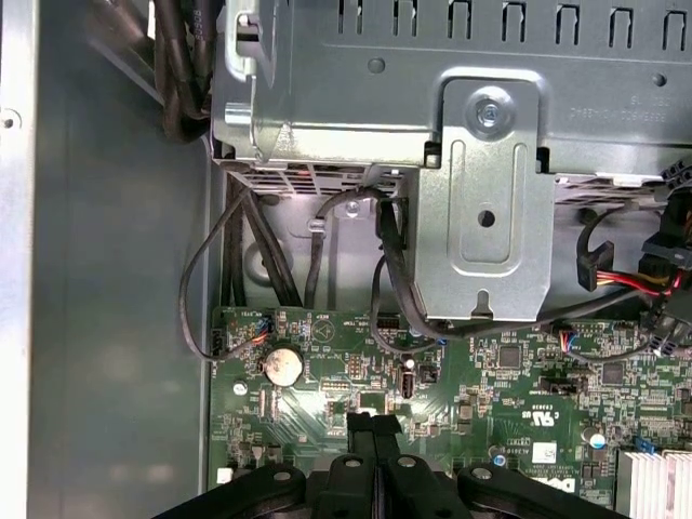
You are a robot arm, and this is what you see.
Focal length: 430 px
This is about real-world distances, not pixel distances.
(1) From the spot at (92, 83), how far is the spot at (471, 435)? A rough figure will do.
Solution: 232 millimeters.
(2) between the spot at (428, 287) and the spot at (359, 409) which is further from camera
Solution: The spot at (359, 409).
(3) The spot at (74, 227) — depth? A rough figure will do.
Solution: 111 millimeters.
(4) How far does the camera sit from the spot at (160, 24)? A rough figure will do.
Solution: 120 millimeters.
